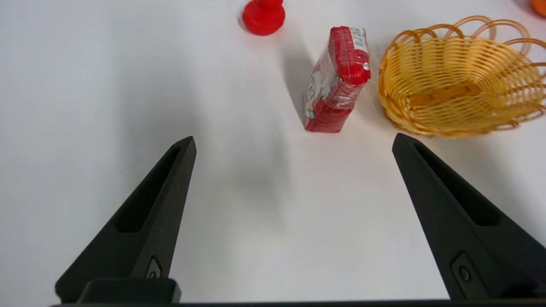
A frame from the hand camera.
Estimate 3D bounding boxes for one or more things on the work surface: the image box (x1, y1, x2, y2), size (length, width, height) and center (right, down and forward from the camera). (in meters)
1. red plastic object: [305, 26, 371, 133], [0.049, 0.033, 0.090], [0.047, -0.054, 0.235] m

